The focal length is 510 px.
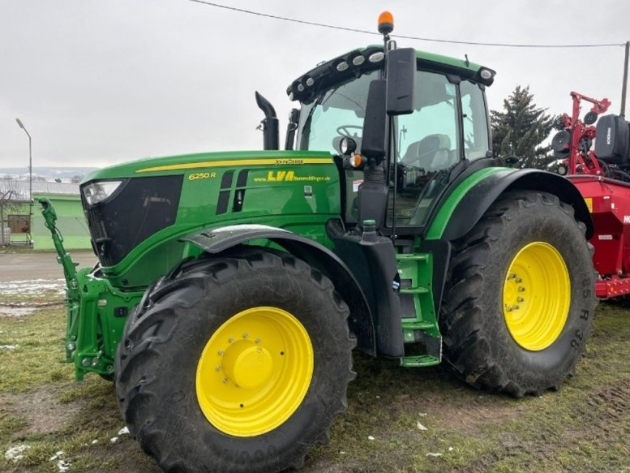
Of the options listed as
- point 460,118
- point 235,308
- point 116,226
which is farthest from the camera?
point 460,118

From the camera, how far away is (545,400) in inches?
140

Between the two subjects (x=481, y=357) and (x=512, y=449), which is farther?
(x=481, y=357)

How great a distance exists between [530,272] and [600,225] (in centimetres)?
186

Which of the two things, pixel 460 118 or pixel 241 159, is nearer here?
pixel 241 159

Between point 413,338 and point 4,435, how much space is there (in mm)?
2576

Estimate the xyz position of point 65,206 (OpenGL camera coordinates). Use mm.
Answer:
(-13921, 1674, -28540)

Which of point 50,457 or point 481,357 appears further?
point 481,357

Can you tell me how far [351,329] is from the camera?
3.22 meters

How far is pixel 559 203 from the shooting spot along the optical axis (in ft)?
13.3

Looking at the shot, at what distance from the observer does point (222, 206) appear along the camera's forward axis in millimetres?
3229

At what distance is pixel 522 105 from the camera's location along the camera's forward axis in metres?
27.1

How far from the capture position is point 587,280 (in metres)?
4.06

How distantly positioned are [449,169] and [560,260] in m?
1.16

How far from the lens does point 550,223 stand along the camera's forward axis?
3.85 m

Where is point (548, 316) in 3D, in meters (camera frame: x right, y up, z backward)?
(1.86, -0.63, -4.05)

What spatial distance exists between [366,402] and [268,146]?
2288mm

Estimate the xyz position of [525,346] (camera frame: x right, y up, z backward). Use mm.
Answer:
(1547, -812, -3759)

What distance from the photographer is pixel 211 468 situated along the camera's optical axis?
2.44 m

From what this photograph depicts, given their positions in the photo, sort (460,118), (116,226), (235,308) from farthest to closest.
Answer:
(460,118) → (116,226) → (235,308)

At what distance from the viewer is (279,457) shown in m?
2.59

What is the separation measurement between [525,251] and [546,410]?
47.2 inches

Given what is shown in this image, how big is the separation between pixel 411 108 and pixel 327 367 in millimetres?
1531
